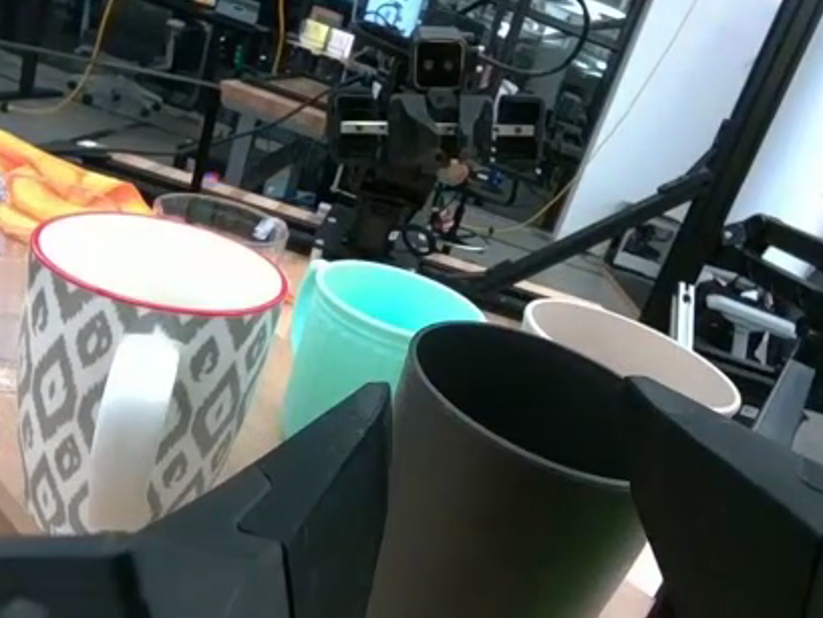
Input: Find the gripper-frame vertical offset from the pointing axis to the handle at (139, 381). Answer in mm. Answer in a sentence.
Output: For the arm to point straight at the handle at (139, 381), its up/down shift in gripper coordinates is 32 mm down.
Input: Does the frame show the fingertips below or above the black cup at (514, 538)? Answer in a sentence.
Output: The fingertips appear above the black cup at (514, 538) in the frame.
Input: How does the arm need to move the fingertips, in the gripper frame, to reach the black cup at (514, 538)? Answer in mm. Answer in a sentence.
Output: Shift 5 mm right, 43 mm down and 19 mm forward.
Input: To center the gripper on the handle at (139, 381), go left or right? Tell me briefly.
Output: Left, that's it.
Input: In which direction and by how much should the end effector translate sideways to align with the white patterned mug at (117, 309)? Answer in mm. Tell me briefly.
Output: Best guess: 105 mm left.
